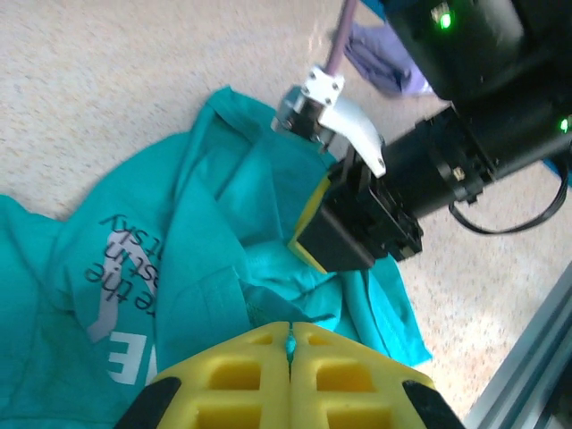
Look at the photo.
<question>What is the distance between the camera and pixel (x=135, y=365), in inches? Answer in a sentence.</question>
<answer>The distance between the lens and pixel (x=135, y=365) is 9.3 inches.</answer>
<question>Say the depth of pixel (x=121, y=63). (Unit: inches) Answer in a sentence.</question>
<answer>Along the camera's viewing axis, pixel (x=121, y=63) is 16.6 inches out.</answer>
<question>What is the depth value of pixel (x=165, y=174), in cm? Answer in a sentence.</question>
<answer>Measured from the camera, pixel (x=165, y=174) is 34.4 centimetres away.</answer>
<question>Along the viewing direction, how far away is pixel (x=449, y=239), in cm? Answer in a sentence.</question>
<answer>The estimated depth of pixel (x=449, y=239) from the camera is 41.8 centimetres.</answer>
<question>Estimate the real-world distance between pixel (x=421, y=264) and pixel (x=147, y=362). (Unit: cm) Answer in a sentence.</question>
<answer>In the real scene, pixel (x=421, y=264) and pixel (x=147, y=362) are separated by 29.1 centimetres, point to point.</answer>
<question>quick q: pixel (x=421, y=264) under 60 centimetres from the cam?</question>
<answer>Yep.</answer>
